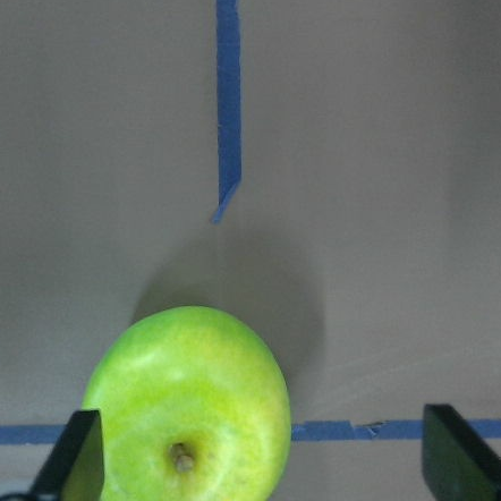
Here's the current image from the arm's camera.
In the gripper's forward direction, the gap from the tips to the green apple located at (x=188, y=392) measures 0.016 m.
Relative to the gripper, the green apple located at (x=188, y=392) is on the left.
